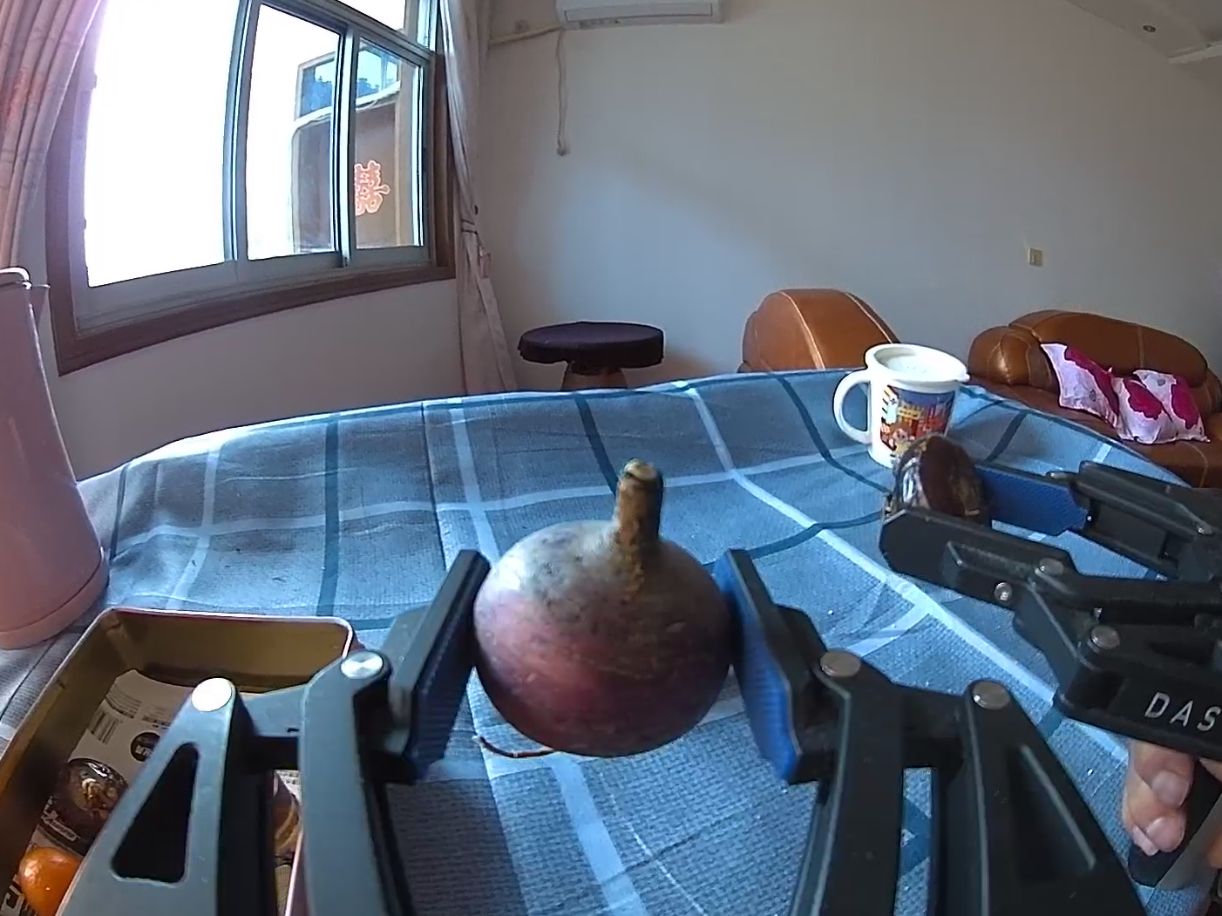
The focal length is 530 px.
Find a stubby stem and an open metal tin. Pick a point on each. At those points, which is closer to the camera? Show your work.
Stubby stem: pixel (638, 512), depth ≈ 8.7 cm
Open metal tin: pixel (207, 627), depth ≈ 17.8 cm
Comparison: 8.7 < 17.8
Closer: stubby stem
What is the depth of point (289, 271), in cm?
137.5
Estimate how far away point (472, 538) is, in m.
0.323
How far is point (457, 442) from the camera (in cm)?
39.9
